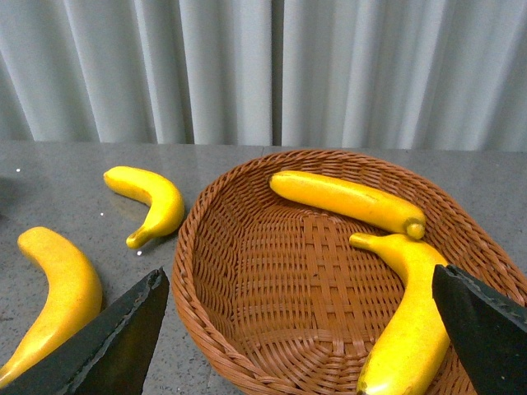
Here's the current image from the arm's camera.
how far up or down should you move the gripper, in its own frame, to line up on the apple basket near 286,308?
down 5.7 inches
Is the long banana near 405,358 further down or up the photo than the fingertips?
down
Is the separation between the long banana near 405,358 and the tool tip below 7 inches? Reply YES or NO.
YES
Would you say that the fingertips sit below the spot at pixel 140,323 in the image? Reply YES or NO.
NO
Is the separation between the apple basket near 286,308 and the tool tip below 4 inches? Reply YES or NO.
NO
